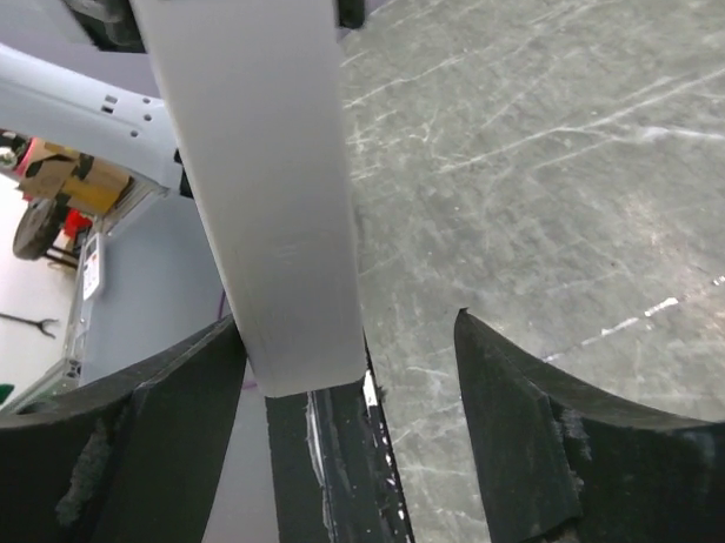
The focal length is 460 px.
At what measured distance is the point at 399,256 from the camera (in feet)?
1.352

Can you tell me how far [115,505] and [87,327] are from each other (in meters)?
0.797

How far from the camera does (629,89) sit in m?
0.337

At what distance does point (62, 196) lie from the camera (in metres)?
0.784

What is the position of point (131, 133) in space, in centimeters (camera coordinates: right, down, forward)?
(-18.7, -11.2, 37.2)

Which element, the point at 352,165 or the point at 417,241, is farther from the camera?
the point at 352,165

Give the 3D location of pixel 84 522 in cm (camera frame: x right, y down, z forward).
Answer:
(-4.2, 3.8, 7.0)

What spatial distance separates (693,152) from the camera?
0.293 m

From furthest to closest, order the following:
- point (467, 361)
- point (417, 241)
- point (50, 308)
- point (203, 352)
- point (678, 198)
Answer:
1. point (50, 308)
2. point (417, 241)
3. point (678, 198)
4. point (467, 361)
5. point (203, 352)

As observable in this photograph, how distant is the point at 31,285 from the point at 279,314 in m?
2.553

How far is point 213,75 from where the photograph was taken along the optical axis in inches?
3.51

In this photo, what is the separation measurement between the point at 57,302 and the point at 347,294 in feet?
8.397

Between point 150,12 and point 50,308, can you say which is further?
point 50,308

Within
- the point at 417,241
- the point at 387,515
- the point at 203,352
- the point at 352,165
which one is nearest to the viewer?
the point at 203,352

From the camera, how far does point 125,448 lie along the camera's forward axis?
0.078 metres

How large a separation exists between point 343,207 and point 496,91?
14.20 inches

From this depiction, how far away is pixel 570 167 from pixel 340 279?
28.4 cm

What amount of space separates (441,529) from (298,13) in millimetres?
314

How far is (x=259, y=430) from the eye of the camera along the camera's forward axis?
429 mm

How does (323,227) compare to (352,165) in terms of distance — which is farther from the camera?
(352,165)

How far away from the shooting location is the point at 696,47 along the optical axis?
318 millimetres

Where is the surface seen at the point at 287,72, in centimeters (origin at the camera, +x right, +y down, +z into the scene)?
(-1.5, -4.0, 9.1)

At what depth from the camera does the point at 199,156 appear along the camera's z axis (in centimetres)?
9.8
